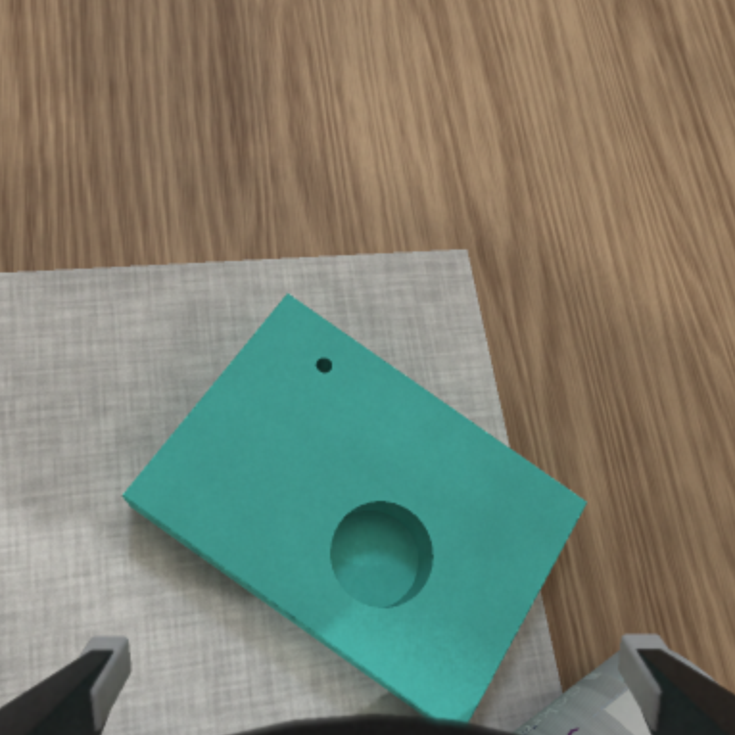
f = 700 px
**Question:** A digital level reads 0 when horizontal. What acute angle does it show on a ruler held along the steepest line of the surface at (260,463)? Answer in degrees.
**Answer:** 0

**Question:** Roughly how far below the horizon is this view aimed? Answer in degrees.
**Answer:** 67

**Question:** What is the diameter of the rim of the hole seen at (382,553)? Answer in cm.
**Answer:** 2.8

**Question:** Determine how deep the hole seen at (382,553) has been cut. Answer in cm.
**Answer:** 1.6

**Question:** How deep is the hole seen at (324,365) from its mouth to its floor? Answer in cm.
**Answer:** 0.8

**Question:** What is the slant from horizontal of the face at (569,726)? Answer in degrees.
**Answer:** 69

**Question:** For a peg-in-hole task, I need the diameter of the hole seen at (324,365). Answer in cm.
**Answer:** 0.5

